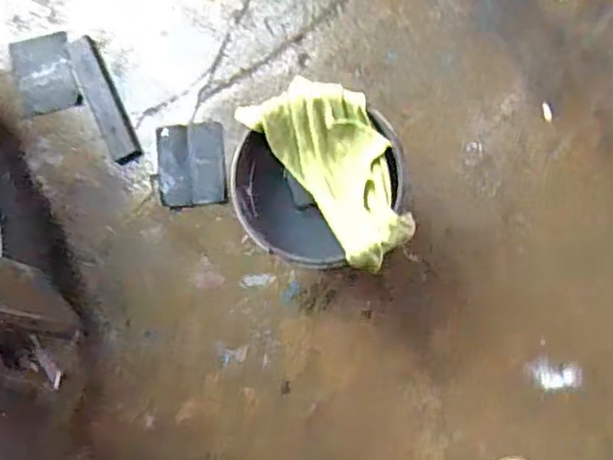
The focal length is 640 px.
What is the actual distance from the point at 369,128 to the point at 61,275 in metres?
0.654

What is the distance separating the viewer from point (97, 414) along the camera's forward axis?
1.087m

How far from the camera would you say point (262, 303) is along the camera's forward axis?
1.075 metres

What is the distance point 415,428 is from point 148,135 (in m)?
0.669

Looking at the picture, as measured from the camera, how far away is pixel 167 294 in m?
1.105

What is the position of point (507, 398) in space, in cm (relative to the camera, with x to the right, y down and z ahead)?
(32.6, 27.4, 104.4)

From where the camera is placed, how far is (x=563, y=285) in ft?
3.434

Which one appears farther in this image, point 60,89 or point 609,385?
point 60,89

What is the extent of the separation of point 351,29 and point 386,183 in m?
0.388

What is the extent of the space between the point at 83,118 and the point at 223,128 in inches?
10.06

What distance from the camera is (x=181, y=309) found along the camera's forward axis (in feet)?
3.607

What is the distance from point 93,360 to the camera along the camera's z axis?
3.615 ft

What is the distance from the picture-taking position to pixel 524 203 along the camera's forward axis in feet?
3.467

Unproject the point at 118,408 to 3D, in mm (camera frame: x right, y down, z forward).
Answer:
(-318, 302, 1089)

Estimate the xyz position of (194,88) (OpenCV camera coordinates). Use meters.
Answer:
(-0.198, -0.248, 1.133)

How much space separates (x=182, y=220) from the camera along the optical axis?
1104mm

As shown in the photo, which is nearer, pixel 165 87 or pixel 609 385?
pixel 609 385

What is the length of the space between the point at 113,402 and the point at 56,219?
343 mm

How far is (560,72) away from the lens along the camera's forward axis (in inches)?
41.96

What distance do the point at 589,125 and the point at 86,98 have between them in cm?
86.5
